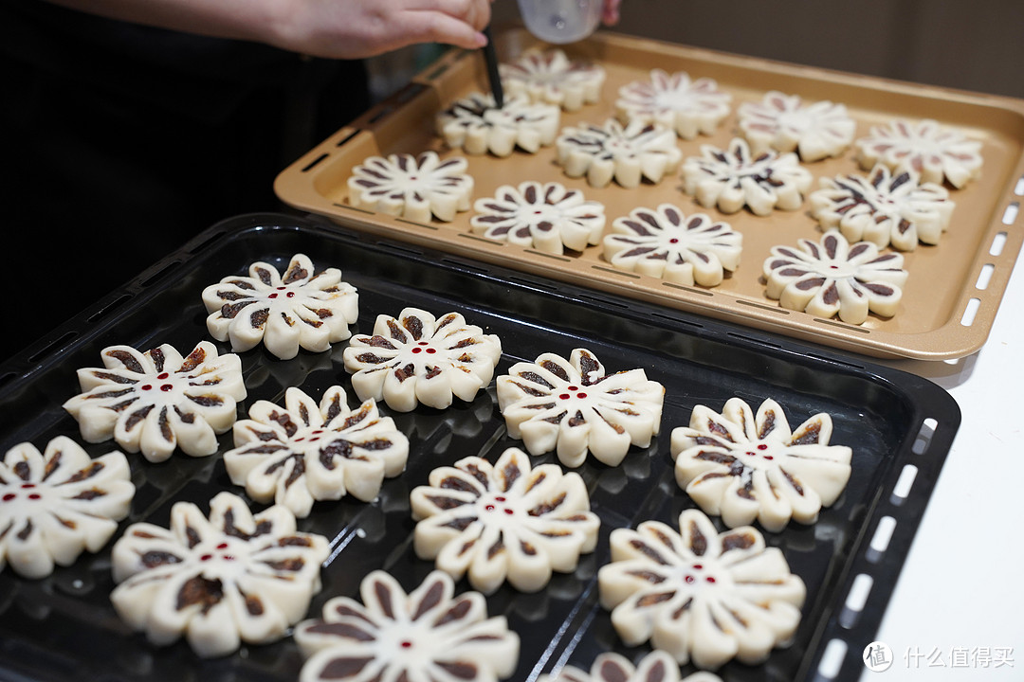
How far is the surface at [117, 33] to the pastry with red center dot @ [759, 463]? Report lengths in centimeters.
Approx. 47.5 centimeters.
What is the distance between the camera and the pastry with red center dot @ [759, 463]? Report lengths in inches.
Approx. 25.7 inches.
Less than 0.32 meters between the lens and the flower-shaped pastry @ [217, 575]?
No.
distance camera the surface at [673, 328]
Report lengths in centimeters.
Approx. 71.8 centimeters.
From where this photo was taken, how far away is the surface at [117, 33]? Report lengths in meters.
Approx. 0.863 meters.
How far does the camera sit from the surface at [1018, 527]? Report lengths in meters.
Approx. 0.639 meters.
